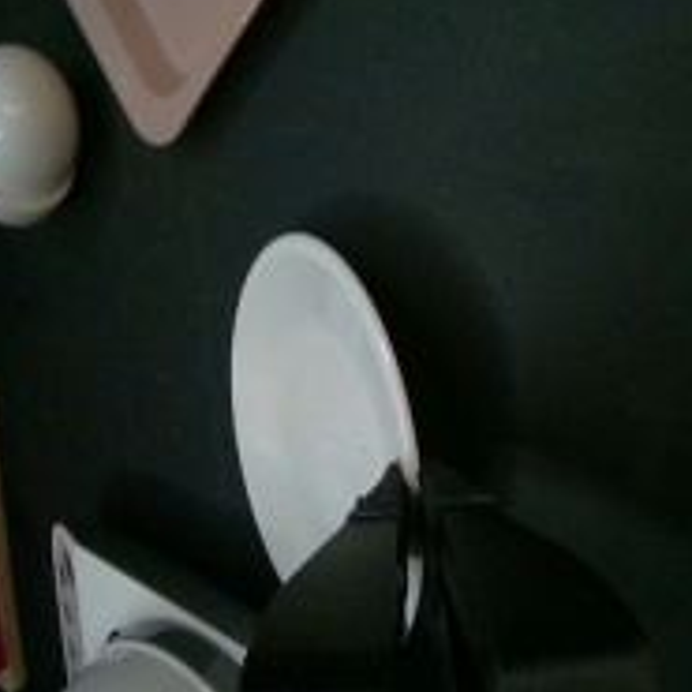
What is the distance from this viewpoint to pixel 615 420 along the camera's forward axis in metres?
0.14

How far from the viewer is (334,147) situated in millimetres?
184

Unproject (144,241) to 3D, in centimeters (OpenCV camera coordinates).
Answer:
(-8.0, -3.1, 24.3)

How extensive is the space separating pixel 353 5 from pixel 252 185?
5.7 centimetres

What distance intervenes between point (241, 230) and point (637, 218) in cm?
13.1

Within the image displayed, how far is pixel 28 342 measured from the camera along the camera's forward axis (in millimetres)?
307

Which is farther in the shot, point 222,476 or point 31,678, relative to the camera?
point 31,678

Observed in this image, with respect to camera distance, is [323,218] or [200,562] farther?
[200,562]

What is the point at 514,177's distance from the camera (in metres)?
0.15

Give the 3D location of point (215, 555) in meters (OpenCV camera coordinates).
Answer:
(-0.055, 0.066, 0.249)

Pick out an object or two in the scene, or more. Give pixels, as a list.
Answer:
- small plate (319, 398)

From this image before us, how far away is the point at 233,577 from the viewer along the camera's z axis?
0.24m

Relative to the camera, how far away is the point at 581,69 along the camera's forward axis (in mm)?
138

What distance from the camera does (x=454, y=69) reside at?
158 mm

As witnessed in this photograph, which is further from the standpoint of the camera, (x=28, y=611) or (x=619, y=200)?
(x=28, y=611)

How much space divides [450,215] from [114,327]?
0.541 feet

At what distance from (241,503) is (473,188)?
0.436 feet

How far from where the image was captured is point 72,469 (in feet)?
0.99
